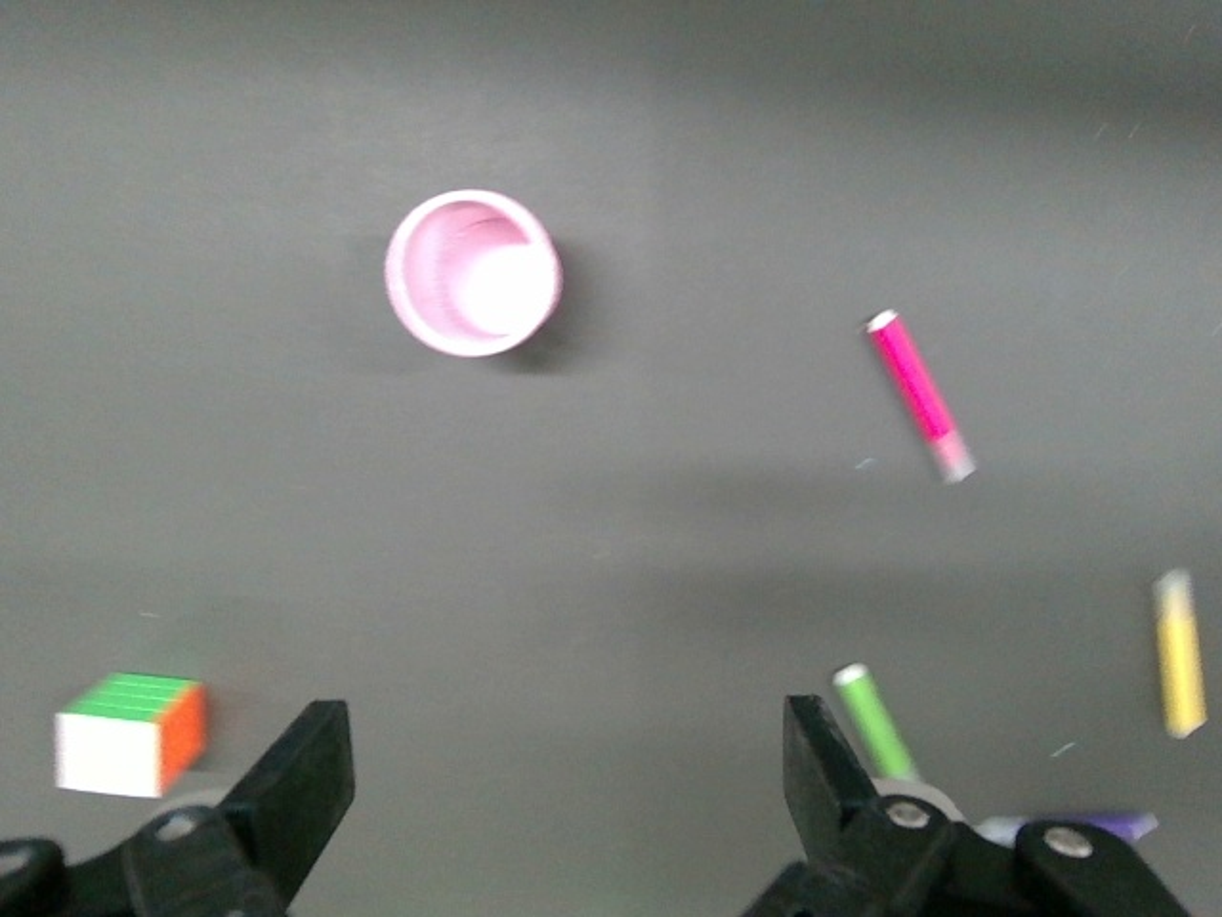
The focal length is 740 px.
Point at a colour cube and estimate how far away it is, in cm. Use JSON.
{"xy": [130, 732], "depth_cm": 51.2}
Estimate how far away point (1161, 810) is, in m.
0.607
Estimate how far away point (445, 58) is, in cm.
47.6
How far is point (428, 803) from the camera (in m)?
0.596
